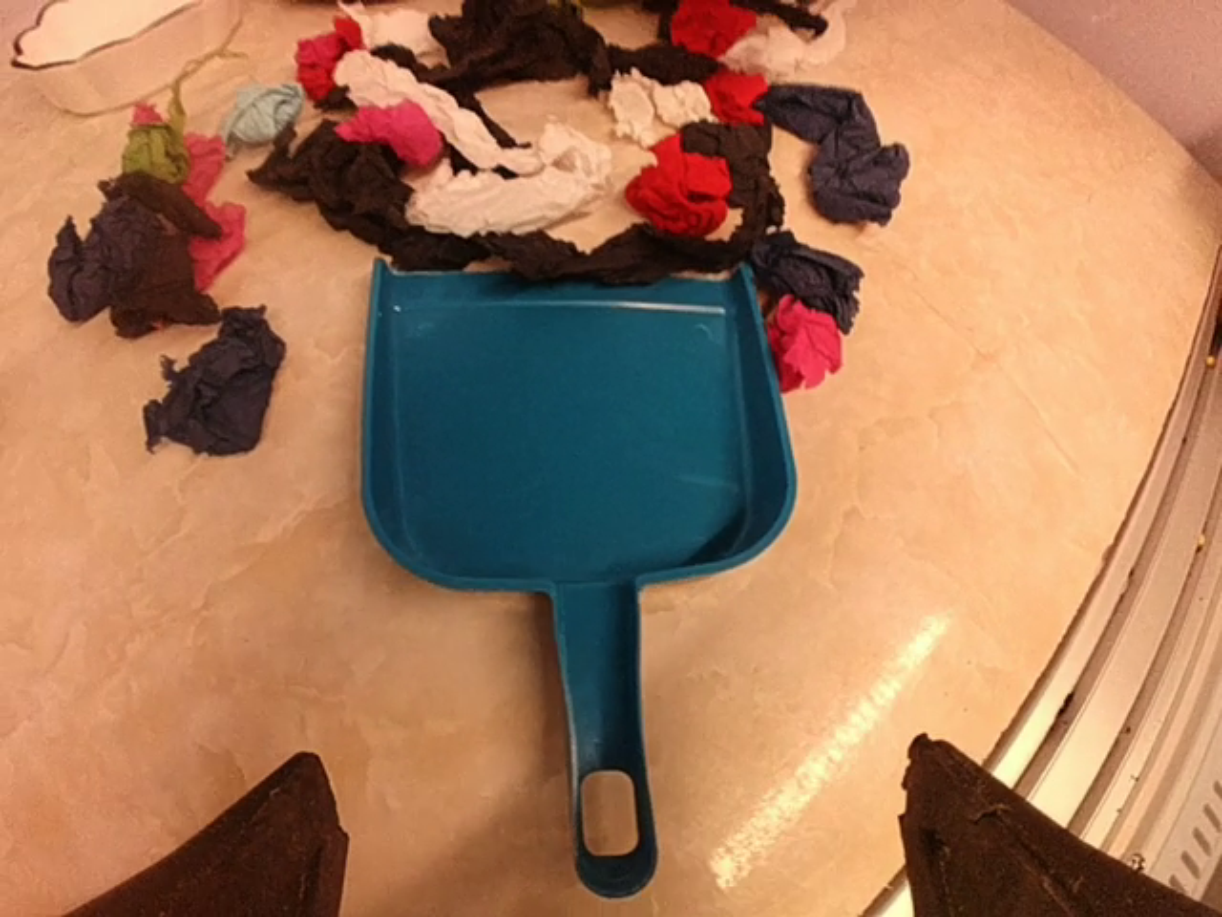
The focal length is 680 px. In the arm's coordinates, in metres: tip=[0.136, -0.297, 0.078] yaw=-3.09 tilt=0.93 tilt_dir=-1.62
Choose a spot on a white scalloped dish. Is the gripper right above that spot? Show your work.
White scalloped dish: pixel (96, 56)
Where the gripper would land: (588, 787)
Error right in the picture ~ -0.234 m
Error up in the picture ~ 0.268 m
Picture right, in the arm's axes = (cos(yaw), sin(yaw)) = (cos(-3.09), sin(-3.09)) = (-0.999, -0.052)
Picture up, in the arm's axes = (-sin(yaw), cos(yaw)) = (0.052, -0.999)
Move = error right * picture right + error up * picture up = -0.234 * (-0.999, -0.052) + 0.268 * (0.052, -0.999) = (0.248, -0.256) m
New position = tip + move = (0.136, -0.297) + (0.248, -0.256) = (0.384, -0.553) m
Distance to move = sqrt(0.248**2 + (-0.256)**2) = 0.356 m
Lined up (within 0.02 m)? 0.356 >= 0.02, so no
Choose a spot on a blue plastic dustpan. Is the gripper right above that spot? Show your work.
Blue plastic dustpan: pixel (579, 440)
Where the gripper would land: (588, 787)
Error right in the picture ~ -0.001 m
Error up in the picture ~ 0.097 m
Picture right, in the arm's axes = (cos(yaw), sin(yaw)) = (cos(-3.09), sin(-3.09)) = (-0.999, -0.052)
Picture up, in the arm's axes = (-sin(yaw), cos(yaw)) = (0.052, -0.999)
Move = error right * picture right + error up * picture up = -0.001 * (-0.999, -0.052) + 0.097 * (0.052, -0.999) = (0.006, -0.097) m
New position = tip + move = (0.136, -0.297) + (0.006, -0.097) = (0.142, -0.394) m
Distance to move = sqrt(0.006**2 + (-0.097)**2) = 0.097 m
Lined up (within 0.02 m)? 0.097 >= 0.02, so no
